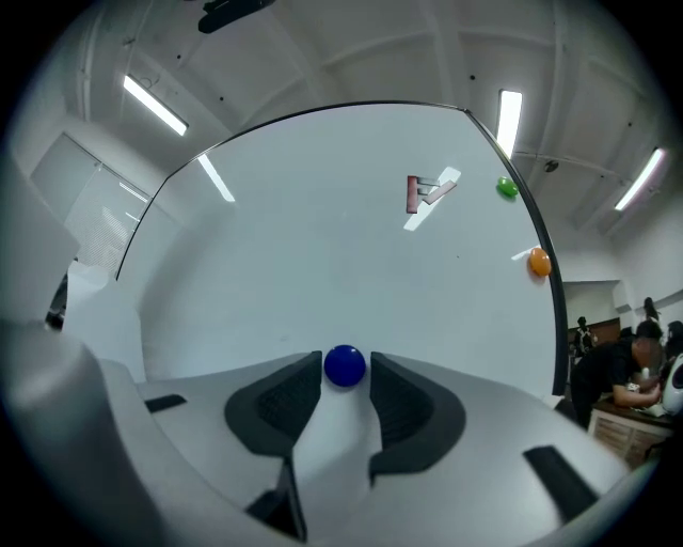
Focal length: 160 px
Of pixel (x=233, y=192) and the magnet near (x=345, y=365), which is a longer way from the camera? Pixel (x=233, y=192)
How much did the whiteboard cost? I can't tell the whiteboard's price from the photo.
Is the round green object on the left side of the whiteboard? No, it's on the right side.
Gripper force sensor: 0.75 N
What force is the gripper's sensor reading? The gripper's force sensor reads 0.75 N.
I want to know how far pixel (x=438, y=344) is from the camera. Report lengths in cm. About 10.5 cm
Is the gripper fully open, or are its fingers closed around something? Closed around something.
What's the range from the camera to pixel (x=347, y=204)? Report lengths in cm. About 16.4 cm
